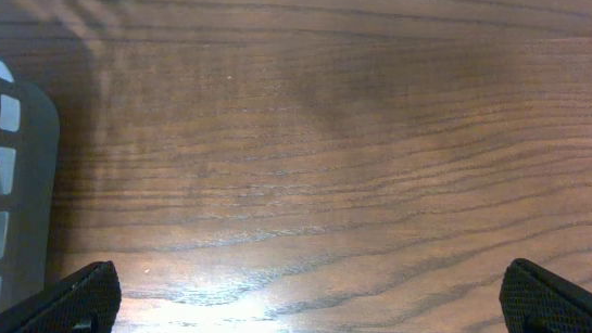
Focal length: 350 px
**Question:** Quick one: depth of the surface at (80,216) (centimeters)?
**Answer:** I'd say 25.0 cm.

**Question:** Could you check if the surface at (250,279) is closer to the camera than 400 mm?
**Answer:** yes

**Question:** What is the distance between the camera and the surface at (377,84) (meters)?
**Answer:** I'd say 0.235 m.

